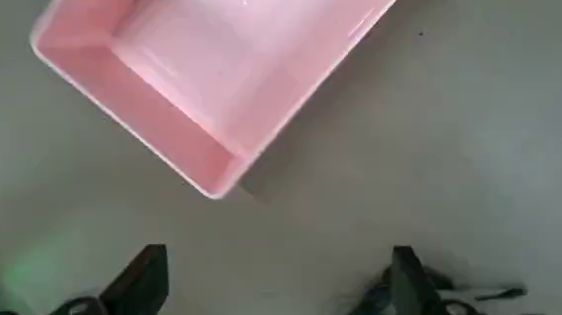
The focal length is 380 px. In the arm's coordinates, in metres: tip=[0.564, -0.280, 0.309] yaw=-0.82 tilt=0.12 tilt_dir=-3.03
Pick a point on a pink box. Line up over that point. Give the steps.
Pink box: at (212, 3)
Going straight down, the gripper lands at: (318, 113)
Error right in the picture ≈ -0.124 m
Error up in the picture ≈ 0.127 m
Picture right, in the arm's axes = (cos(yaw), sin(yaw)) = (cos(-0.82), sin(-0.82)) = (0.682, -0.731)
Picture up, in the arm's axes = (-sin(yaw), cos(yaw)) = (0.731, 0.682)
Move = error right * picture right + error up * picture up = -0.124 * (0.682, -0.731) + 0.127 * (0.731, 0.682) = (0.008, 0.177) m
New position = tip + move = (0.564, -0.280) + (0.008, 0.177) = (0.572, -0.103) m
Length of the move = sqrt(0.008^2 + 0.177^2) = 0.177 m
Lined up before moving (within 0.02 m)? 0.177 >= 0.02, so no
